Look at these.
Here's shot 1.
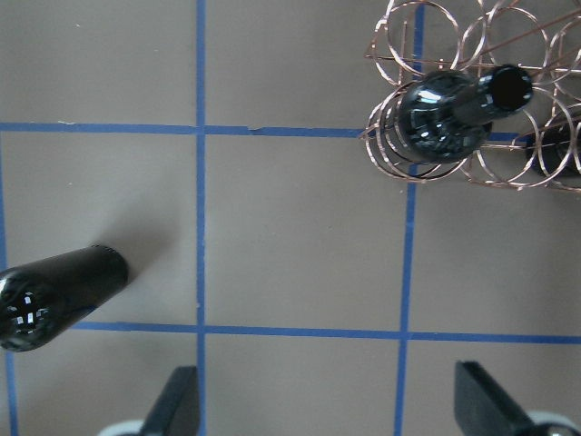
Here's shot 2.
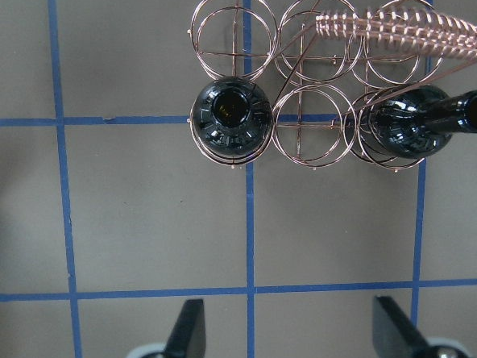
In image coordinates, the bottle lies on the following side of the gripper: right.
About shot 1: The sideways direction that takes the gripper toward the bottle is left.
